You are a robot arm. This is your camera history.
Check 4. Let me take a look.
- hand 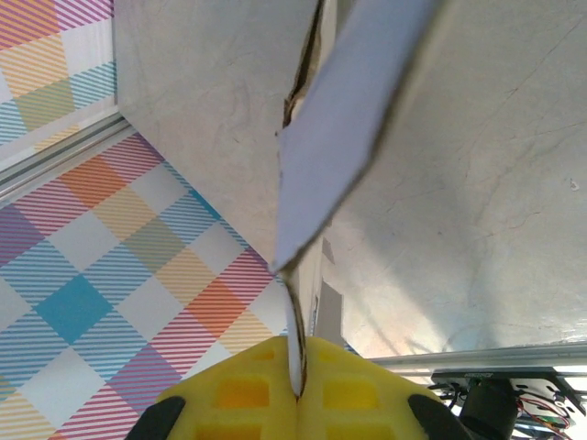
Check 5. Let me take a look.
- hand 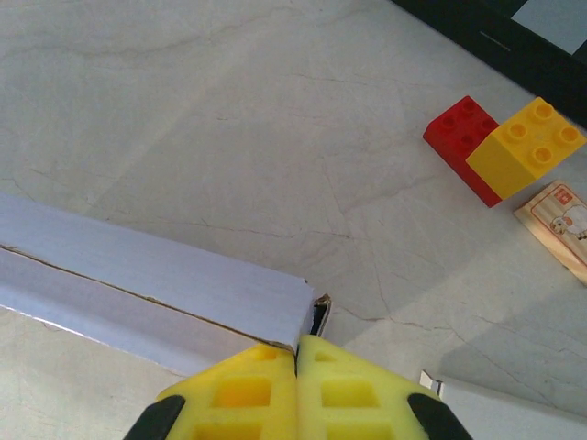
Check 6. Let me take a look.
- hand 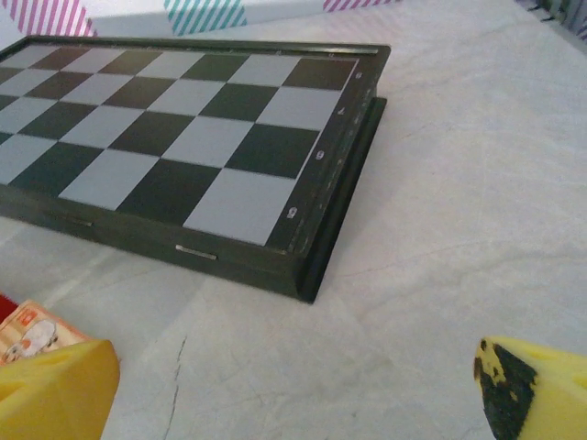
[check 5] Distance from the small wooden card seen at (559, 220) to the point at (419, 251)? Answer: ~0.08 m
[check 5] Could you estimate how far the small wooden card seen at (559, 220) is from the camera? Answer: 0.21 m.
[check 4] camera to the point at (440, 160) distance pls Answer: 0.35 m from the camera.
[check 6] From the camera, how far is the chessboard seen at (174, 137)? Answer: Roughly 0.21 m from the viewpoint.
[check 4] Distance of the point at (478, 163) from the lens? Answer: The camera is 0.32 m from the point at (478, 163).
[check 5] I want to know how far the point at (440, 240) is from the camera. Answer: Roughly 0.23 m.
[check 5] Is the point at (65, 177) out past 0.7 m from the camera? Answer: no
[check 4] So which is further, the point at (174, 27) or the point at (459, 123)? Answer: Probably the point at (174, 27).
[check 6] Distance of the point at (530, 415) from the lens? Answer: Somewhere near 0.07 m.
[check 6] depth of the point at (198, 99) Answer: It's roughly 0.23 m from the lens.
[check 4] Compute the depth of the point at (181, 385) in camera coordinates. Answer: Maybe 0.07 m.
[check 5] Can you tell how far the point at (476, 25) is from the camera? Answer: It's 0.23 m away.
